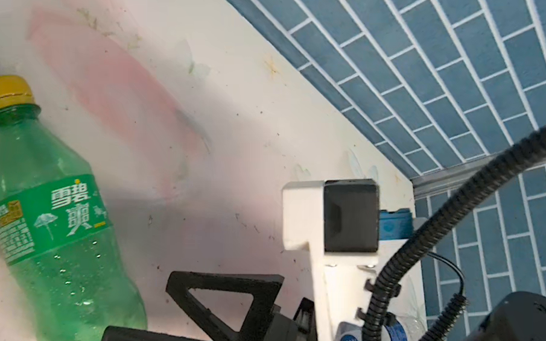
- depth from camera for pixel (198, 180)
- 381 millimeters
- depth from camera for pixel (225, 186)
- 410 millimeters
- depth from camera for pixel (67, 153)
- 231 millimeters
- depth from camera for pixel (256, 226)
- 430 millimeters
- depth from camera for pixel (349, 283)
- 210 millimeters
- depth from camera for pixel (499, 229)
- 812 millimeters
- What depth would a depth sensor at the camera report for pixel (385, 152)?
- 848 millimeters
